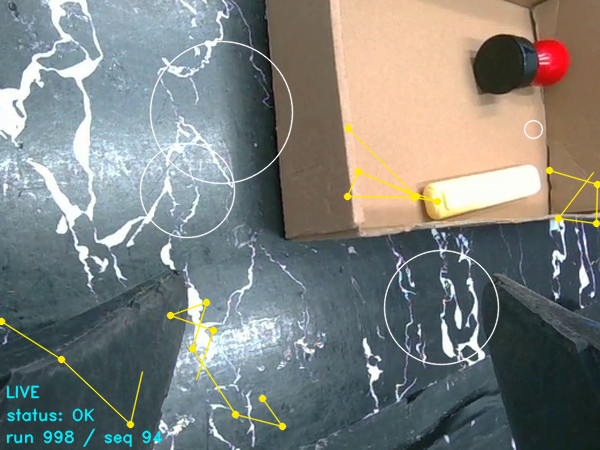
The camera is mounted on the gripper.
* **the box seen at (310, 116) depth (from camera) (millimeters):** 239
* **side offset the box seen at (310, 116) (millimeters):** 12 left
